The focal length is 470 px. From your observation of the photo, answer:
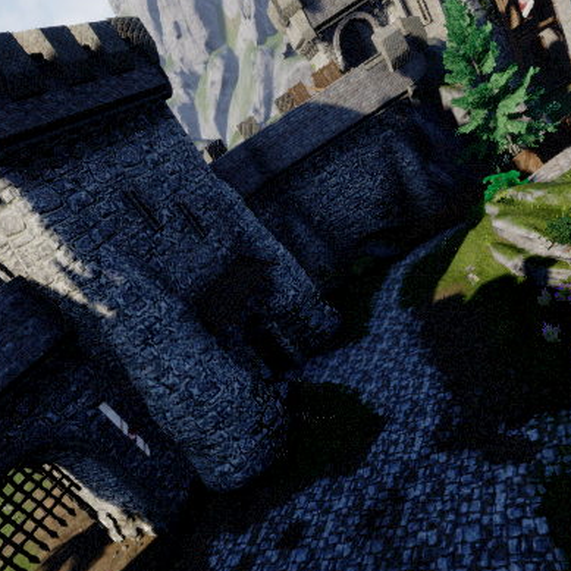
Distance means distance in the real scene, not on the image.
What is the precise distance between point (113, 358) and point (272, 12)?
29066 millimetres

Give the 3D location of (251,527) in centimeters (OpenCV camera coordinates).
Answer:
(-114, 862, 1617)

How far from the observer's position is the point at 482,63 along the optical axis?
24.8m

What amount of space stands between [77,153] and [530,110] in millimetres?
22734

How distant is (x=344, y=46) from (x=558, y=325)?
29.1m

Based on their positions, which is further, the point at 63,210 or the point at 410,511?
the point at 63,210

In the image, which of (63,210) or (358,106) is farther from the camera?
(358,106)

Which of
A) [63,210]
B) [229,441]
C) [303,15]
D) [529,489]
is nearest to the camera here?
[529,489]

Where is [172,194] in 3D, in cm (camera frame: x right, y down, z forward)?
(-475, -382, 2143)

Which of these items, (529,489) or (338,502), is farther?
(338,502)

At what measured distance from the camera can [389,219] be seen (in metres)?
32.0

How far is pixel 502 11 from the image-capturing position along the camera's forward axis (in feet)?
130

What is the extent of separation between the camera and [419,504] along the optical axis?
496 inches

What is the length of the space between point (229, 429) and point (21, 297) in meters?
8.75

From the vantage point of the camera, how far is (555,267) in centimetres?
1646

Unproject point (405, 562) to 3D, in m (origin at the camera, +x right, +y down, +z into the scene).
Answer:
(3.09, 7.12, 11.20)

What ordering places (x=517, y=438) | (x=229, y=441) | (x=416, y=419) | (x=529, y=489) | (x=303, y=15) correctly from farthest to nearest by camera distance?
(x=303, y=15)
(x=229, y=441)
(x=416, y=419)
(x=517, y=438)
(x=529, y=489)

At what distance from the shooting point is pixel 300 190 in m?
30.9

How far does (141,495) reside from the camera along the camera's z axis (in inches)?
730

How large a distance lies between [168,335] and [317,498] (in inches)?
312

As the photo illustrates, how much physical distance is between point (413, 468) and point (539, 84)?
1724 inches

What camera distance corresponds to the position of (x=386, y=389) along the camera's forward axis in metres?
18.2

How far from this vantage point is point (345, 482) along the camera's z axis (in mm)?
15331
